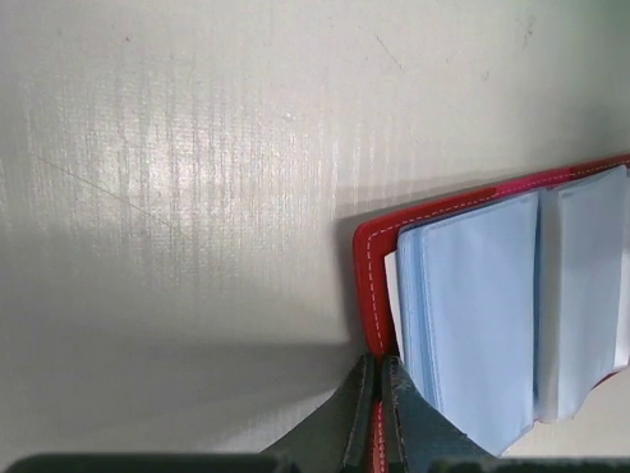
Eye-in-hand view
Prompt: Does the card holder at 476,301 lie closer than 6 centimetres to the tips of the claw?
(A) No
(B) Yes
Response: B

